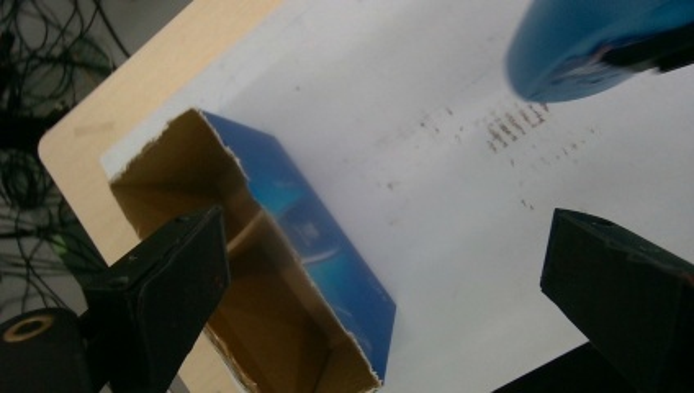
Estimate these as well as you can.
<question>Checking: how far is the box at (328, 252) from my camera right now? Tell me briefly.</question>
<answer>Approximately 32.1 centimetres.</answer>
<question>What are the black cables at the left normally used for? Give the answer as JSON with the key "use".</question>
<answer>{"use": "carrying power or data"}</answer>
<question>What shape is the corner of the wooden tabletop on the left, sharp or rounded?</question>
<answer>Rounded</answer>
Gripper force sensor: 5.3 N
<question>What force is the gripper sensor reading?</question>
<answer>5.3 N</answer>
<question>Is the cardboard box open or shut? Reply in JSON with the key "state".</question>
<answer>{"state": "open"}</answer>
